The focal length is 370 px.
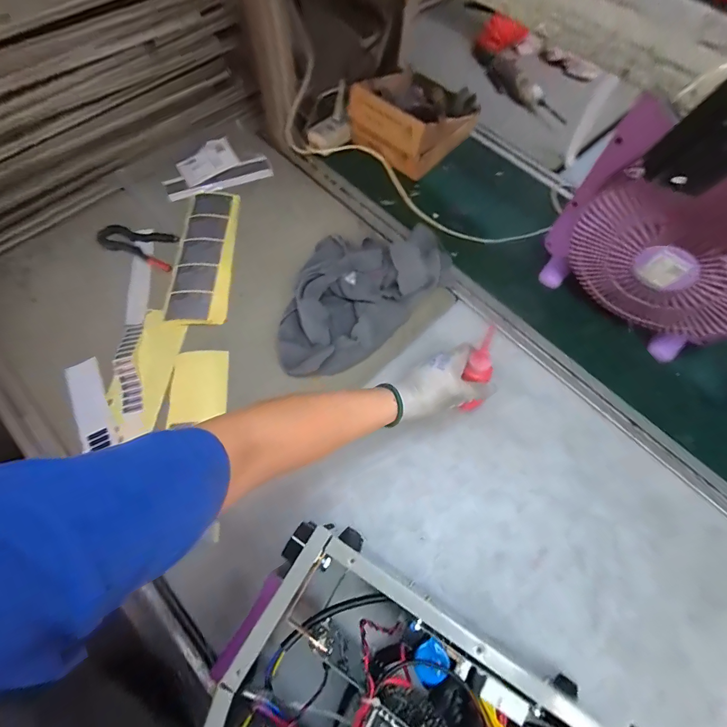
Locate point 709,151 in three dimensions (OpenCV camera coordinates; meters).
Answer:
(0.178, -0.109, 0.191)

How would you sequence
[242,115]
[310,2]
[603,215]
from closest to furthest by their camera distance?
[603,215], [242,115], [310,2]

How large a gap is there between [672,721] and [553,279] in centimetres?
59.7

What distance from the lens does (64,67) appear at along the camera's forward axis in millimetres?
524

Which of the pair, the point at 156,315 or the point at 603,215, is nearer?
the point at 603,215

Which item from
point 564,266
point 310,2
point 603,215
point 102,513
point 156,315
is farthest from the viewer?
point 310,2

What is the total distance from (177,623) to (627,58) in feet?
2.431

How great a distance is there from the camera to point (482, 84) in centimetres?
88.5

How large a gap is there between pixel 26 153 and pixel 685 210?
936 mm

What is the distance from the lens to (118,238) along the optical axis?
0.646 meters

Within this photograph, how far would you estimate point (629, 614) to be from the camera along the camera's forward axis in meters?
0.462

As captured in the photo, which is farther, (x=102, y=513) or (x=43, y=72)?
(x=43, y=72)

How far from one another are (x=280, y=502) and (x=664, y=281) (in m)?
0.599

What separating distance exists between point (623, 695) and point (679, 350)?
0.487 metres

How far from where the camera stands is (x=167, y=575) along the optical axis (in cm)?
45.0

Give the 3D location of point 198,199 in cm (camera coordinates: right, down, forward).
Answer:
(-30.4, -30.2, 68.0)

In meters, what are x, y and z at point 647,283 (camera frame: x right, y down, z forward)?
(0.398, -0.112, 0.518)

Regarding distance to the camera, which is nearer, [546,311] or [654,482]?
[654,482]

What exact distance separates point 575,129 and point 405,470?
2.616 ft

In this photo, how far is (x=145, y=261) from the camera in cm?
64.5

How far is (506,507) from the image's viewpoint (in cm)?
50.5

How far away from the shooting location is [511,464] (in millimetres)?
527

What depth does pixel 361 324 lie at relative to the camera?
0.581 m
